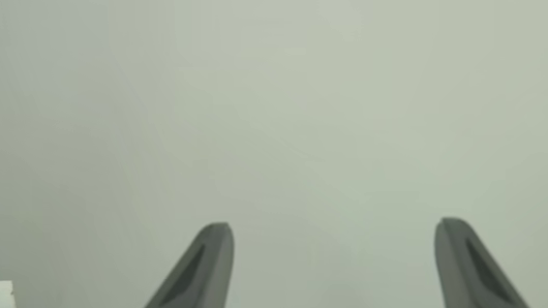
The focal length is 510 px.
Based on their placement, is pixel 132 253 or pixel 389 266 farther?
pixel 132 253

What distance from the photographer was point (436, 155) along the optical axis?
0.520 m

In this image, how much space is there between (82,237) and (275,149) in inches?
12.63

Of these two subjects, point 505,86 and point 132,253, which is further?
point 132,253

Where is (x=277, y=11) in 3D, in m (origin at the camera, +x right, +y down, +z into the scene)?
(0.005, -0.142, 0.537)

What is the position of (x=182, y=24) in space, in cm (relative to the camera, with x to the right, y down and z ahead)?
(-9.7, -13.7, 57.4)

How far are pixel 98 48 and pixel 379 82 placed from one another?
0.325 m

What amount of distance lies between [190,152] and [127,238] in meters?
0.165

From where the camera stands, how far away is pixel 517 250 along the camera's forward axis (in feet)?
1.694

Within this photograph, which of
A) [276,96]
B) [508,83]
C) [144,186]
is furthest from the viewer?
[144,186]

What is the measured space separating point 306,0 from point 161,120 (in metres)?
0.219

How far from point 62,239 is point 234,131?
321 mm

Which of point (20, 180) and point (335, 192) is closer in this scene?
point (335, 192)

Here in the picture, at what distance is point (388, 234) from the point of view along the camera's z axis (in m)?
0.560

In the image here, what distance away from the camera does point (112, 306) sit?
73.3 cm

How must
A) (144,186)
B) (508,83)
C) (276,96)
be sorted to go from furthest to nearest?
(144,186)
(276,96)
(508,83)

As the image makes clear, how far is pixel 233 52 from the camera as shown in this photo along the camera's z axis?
56.4cm

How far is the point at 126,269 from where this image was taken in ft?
2.304

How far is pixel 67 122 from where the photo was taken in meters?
0.663

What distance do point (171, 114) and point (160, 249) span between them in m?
0.185

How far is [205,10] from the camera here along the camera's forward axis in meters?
0.562

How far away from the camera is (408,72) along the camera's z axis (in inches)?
20.03

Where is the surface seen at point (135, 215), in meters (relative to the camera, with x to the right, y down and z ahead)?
(-0.179, 0.081, 0.671)
